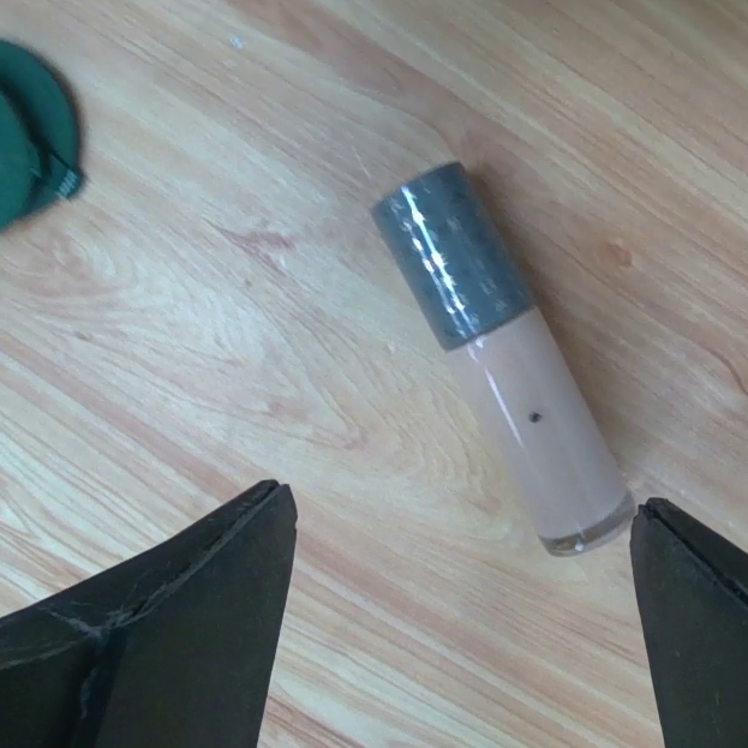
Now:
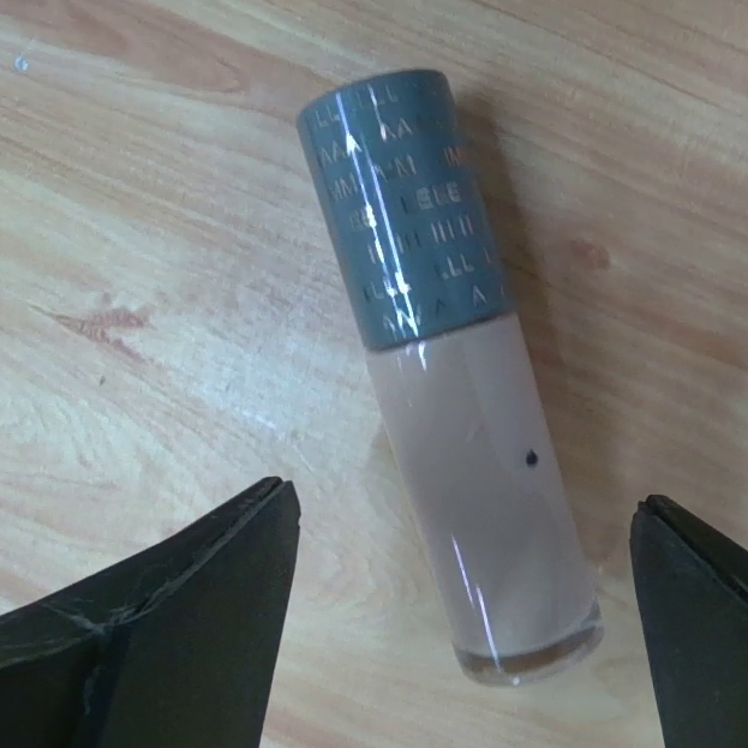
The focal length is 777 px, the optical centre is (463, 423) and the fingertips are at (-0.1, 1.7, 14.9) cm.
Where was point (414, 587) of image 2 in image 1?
[453, 468]
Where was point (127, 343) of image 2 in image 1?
[273, 259]
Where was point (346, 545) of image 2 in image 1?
[408, 432]
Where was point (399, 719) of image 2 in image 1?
[420, 565]
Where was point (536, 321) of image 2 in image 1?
[575, 294]
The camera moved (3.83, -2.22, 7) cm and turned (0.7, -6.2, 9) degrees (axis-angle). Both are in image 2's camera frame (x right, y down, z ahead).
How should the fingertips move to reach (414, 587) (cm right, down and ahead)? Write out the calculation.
Same point in image 1: (453, 468)
Lens distortion: small
Without the rotation = (453, 468) rotated by (-0.7, 6.2, -9) degrees = (545, 472)
Disparity in x = 545 - 414 = 131 px
Pixels from centre = 545 - 463 = 82 px
Depth = (focal length * move right - pixels from centre * move ahead) / disparity = (777 * 3.83 - 82 * 7) / 131 = (2975.91 - 574) / 131 = 2401.91 / 131 = 18.3 cm
Right of the camera = (x - centre x) * depth / focal length = (414 - 463) * 18.3 / 777 = -1.2 cm
Down from the camera = (y - centre y) * depth / focal length = (587 - 423) * 18.3 / 777 = 3.9 cm
Offset = (right, down, depth) - fingertips = (-1.2, 3.9, 18.3) - (-0.1, 1.7, 14.9) = (-1.1, 2.2, 3.4) cm
Between the fingers? no
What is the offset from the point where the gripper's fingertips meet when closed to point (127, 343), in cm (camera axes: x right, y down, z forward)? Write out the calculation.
Same point in image 1: (273, 259)
Lens distortion: small
Without the rotation = (273, 259) rotated by (-0.7, 6.2, -9) degrees = (338, 297)
Disparity in x = 338 - 127 = 211 px
Pixels from centre = 338 - 463 = -125 px
Depth = (focal length * move right - pixels from centre * move ahead) / disparity = (777 * 3.83 - (-125) * 7) / 211 = (2975.91 - (-875)) / 211 = 3850.91 / 211 = 18.3 cm
Right of the camera = (x - centre x) * depth / focal length = (127 - 463) * 18.3 / 777 = -7.9 cm
Down from the camera = (y - centre y) * depth / focal length = (343 - 423) * 18.3 / 777 = -1.9 cm
Offset = (right, down, depth) - fingertips = (-7.9, -1.9, 18.3) - (-0.1, 1.7, 14.9) = (-7.8, -3.6, 3.4) cm
Between the fingers? no
